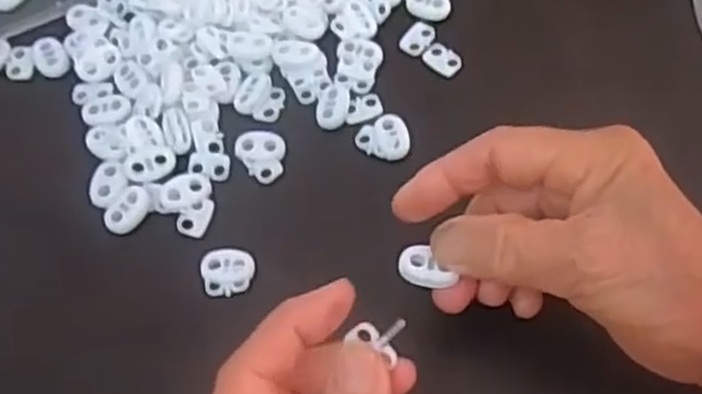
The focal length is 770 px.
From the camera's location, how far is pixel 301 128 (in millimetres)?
369

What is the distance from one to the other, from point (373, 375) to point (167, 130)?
17.5cm

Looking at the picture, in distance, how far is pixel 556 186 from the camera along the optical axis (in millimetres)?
264

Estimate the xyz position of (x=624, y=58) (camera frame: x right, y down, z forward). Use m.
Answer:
(0.138, -0.070, 0.379)

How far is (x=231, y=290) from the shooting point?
33.5 cm

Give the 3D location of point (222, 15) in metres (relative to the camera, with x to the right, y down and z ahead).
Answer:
(-0.061, -0.088, 0.389)

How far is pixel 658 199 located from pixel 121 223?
0.229 meters

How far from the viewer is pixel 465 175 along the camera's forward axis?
0.278 metres

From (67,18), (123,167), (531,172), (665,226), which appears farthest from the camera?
(67,18)

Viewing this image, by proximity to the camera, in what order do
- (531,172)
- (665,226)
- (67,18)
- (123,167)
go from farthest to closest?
(67,18) > (123,167) > (531,172) > (665,226)

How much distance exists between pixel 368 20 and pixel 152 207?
5.41 inches

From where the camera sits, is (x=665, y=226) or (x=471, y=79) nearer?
(x=665, y=226)

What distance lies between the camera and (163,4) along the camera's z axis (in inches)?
15.42

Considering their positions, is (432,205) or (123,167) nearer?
(432,205)

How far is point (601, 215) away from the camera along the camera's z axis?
25.0cm

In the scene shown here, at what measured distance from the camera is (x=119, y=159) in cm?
36.6

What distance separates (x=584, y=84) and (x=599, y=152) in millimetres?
131

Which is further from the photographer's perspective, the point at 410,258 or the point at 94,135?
the point at 94,135

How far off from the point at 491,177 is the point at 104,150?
0.187 meters

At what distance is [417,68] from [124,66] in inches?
5.55

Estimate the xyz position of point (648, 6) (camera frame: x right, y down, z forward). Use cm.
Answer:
(15.4, -9.9, 38.9)

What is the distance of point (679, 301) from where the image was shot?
230 millimetres

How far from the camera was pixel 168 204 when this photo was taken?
0.352 metres
